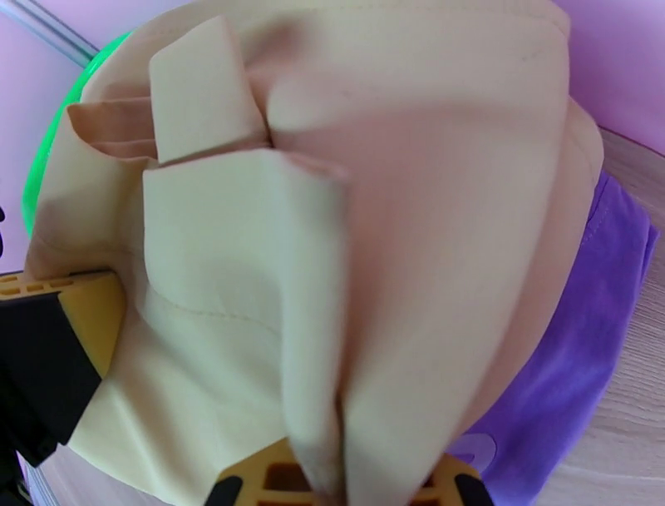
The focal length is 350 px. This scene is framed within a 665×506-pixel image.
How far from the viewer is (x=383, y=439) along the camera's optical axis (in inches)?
2.50

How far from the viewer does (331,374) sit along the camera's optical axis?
7.0 cm

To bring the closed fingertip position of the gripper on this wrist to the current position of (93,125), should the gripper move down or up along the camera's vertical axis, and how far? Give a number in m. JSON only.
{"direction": "up", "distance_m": 0.101}

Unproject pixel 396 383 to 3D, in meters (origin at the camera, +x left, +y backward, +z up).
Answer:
(-0.011, -0.067, -0.024)

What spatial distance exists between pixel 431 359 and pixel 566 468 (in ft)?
0.51

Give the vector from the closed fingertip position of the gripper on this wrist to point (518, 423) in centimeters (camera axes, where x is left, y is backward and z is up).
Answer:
(-7.9, -4.5, -2.6)

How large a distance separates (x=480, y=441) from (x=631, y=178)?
0.601 ft

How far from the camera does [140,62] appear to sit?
0.11 metres

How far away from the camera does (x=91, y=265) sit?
4.28 inches

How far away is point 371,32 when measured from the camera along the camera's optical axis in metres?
0.10

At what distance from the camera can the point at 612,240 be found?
136 millimetres

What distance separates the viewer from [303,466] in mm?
67

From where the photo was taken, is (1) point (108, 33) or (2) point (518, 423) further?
(1) point (108, 33)

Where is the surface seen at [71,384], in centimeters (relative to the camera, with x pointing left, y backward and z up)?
(9.6, -8.6, -4.3)

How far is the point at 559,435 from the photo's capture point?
123 millimetres

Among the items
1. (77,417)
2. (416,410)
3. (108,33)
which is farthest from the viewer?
(108,33)

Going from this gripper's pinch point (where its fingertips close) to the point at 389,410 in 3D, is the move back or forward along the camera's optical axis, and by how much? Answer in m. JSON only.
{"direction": "back", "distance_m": 0.025}

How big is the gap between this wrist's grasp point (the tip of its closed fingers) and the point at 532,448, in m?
0.10

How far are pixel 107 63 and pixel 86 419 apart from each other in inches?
6.12

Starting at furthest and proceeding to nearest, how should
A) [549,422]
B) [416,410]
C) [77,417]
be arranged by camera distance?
[549,422] > [77,417] > [416,410]

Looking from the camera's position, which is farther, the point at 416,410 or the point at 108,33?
the point at 108,33

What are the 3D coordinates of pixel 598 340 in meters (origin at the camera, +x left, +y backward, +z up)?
(-0.122, -0.130, -0.038)

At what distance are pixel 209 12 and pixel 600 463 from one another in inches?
11.95

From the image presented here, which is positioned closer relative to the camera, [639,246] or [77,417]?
[77,417]

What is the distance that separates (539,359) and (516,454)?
47 millimetres

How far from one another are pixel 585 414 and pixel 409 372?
12.5 cm

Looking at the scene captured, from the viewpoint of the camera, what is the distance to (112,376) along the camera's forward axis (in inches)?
4.29
